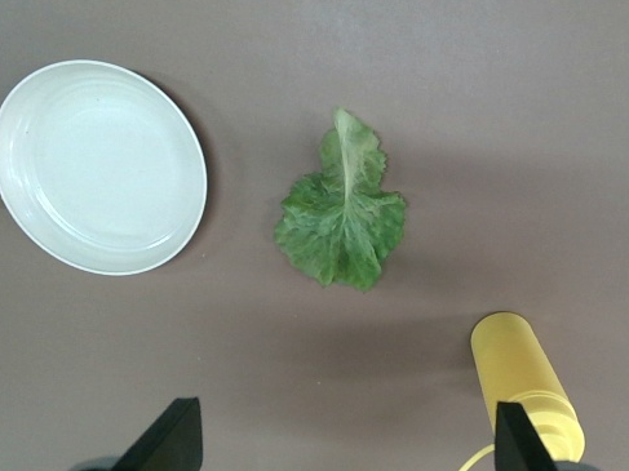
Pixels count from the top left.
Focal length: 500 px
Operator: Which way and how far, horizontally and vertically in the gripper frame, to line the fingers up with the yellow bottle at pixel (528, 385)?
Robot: The gripper should go 0.120 m right and 0.080 m down.
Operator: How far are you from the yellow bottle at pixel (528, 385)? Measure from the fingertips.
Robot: Distance is 0.250 m.
